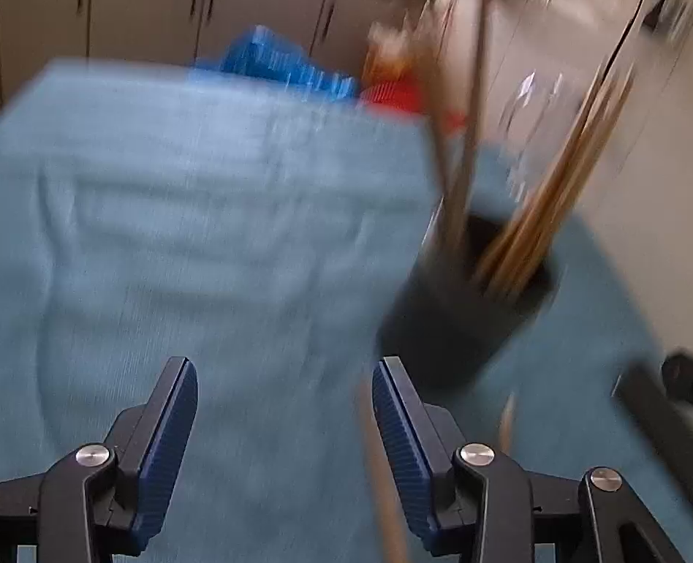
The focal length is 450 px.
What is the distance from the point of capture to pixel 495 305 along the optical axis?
0.724 feet

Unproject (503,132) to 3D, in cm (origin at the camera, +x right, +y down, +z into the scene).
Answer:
(20.5, -18.5, 52.9)

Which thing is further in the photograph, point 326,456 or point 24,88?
point 24,88

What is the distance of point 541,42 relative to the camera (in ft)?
2.58

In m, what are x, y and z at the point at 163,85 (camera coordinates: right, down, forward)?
(-0.210, -0.228, 0.457)

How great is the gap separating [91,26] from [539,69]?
1286 millimetres

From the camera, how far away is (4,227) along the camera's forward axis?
0.25 metres

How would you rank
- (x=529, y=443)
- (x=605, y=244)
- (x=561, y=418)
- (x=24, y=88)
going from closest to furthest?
(x=529, y=443), (x=561, y=418), (x=605, y=244), (x=24, y=88)

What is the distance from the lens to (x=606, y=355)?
1.233ft

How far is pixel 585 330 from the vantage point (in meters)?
0.39

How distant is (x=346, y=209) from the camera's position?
1.292 feet

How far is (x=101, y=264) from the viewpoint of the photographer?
10.44 inches

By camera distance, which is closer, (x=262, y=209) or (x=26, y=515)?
(x=26, y=515)

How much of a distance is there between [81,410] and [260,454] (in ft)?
0.32

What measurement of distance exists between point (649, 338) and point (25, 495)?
0.54m

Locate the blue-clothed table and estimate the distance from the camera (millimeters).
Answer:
(158, 233), 301 millimeters

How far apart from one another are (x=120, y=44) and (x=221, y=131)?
1107mm

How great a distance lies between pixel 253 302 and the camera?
0.29 meters
